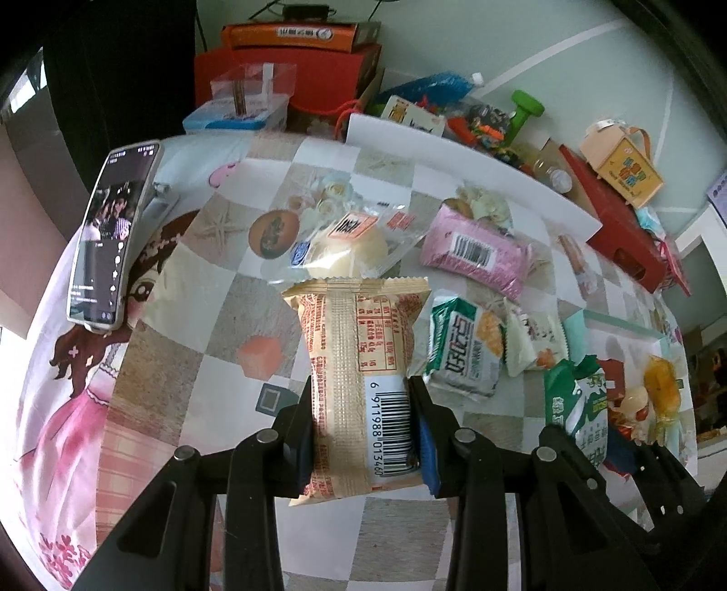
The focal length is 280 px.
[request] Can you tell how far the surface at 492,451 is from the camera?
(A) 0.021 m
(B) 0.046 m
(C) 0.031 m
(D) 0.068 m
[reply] (D) 0.068 m
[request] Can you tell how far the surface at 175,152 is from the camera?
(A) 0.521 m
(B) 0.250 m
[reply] (B) 0.250 m
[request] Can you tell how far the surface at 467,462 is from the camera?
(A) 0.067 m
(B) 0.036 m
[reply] (A) 0.067 m
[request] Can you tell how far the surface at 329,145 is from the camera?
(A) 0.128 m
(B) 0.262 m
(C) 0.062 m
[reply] (B) 0.262 m
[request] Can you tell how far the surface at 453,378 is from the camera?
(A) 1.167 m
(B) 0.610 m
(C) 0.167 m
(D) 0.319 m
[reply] (C) 0.167 m
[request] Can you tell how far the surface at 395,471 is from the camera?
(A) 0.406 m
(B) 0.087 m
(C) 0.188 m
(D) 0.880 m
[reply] (B) 0.087 m
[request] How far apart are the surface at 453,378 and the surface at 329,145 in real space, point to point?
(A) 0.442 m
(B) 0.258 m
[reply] (B) 0.258 m
